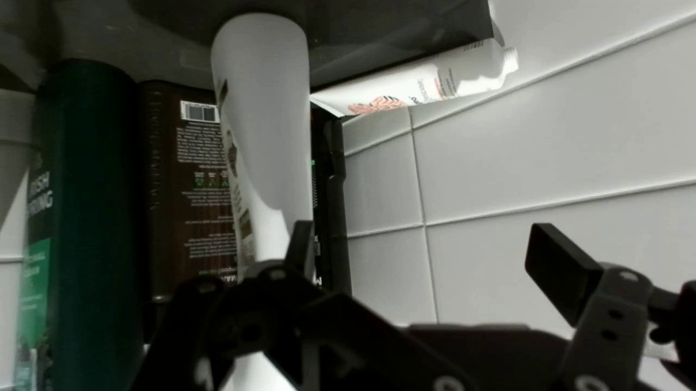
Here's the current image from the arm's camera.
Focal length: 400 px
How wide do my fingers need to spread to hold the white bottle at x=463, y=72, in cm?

Close to 2.6 cm.

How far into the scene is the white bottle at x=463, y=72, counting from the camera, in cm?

Approximately 23.0 cm.

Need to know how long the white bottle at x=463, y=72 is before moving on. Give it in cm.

Roughly 13.0 cm at its longest.

